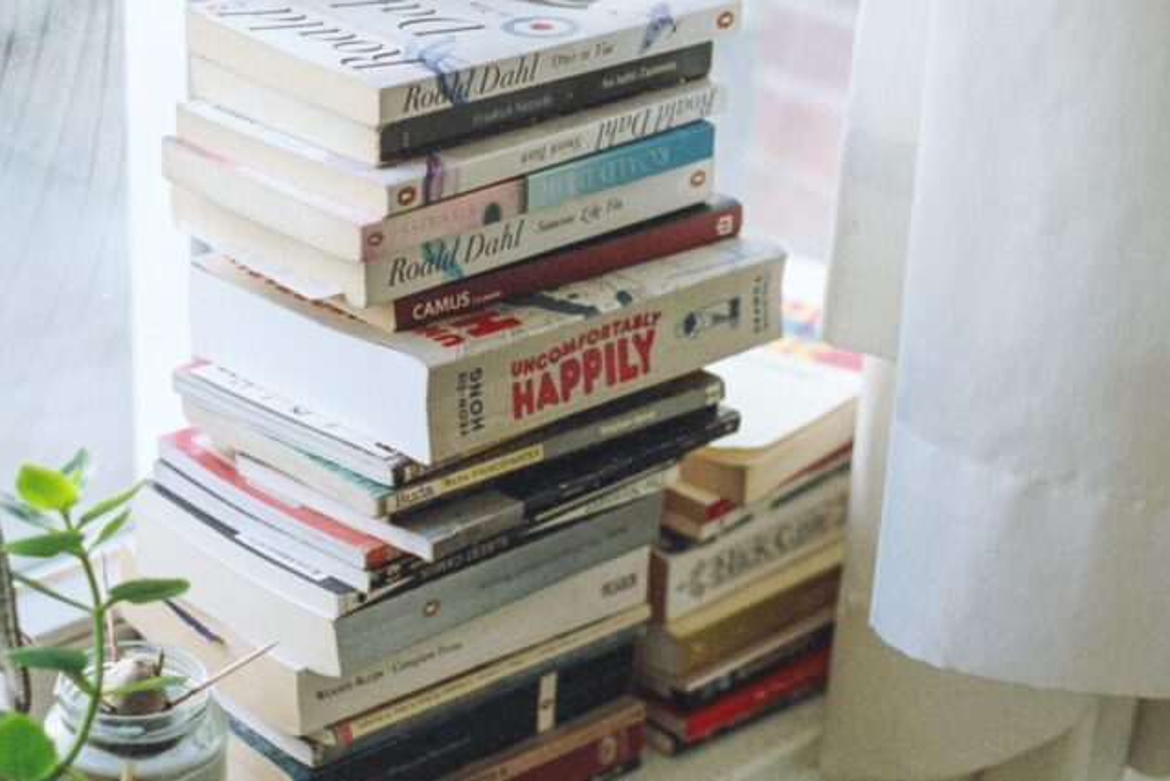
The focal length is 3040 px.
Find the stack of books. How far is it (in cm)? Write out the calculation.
Position in the image: (752, 550)
Edges: (691, 747), (812, 344)
Span in pixels = √((812 - 691)² + (747 - 344)²) = 421 px
Actual span ≈ 20.8 cm
Distance = focal length × actual span / span in pixels = 3040 × 20.8 / 421 = 150.2 cm
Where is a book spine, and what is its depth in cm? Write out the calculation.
Position in the image: (590, 350)
Edges: (430, 403), (777, 293)
Span in pixels = √((777 - 430)² + (403 - 293)²) = 364 px
Actual span ≈ 15.6 cm
Distance = focal length × actual span / span in pixels = 3040 × 15.6 / 364 = 130.3 cm
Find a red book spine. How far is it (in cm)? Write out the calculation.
Position in the image: (575, 263)
Edges: (397, 316), (739, 214)
Span in pixels = √((739 - 397)² + (316 - 214)²) = 357 px
Actual span ≈ 15.5 cm
Distance = focal length × actual span / span in pixels = 3040 × 15.5 / 357 = 132.0 cm
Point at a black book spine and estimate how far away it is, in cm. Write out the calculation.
Position in the image: (570, 487)
Edges: (375, 587), (733, 410)
Span in pixels = √((733 - 375)² + (587 - 410)²) = 399 px
Actual span ≈ 17.6 cm
Distance = focal length × actual span / span in pixels = 3040 × 17.6 / 399 = 134.1 cm
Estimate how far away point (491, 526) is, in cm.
130.6
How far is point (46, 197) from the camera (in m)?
1.42
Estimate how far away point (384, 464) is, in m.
1.27
